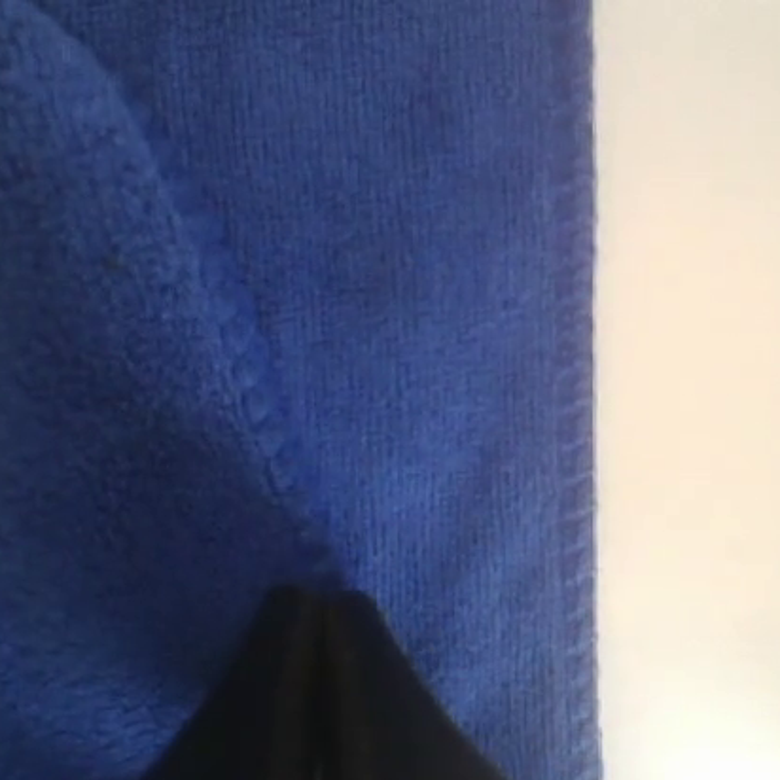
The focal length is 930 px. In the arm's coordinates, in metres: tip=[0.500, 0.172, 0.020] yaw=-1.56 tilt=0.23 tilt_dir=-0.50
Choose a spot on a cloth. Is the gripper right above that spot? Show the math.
Cloth: at (133, 313)
Going straight down, the gripper lands at: (307, 658)
Gap right in the image ≈ -0.022 m
Gap up in the image ≈ 0.044 m
Image right, in the arm's axes = (cos(yaw), sin(yaw)) = (cos(-1.56), sin(-1.56)) = (0.011, -1.000)
Image up, in the arm's axes = (-sin(yaw), cos(yaw)) = (1.000, 0.011)
Move = gap right × image right + gap up × image up = -0.022 × (0.011, -1.000) + 0.044 × (1.000, 0.011) = (0.044, 0.022) m
Target = tip + move = (0.500, 0.172) + (0.044, 0.022) = (0.544, 0.194) m
Distance to move = √(0.044² + 0.022²) = 0.049 m
Lined up (within 0.02 m)? 0.049 ≥ 0.02, so no
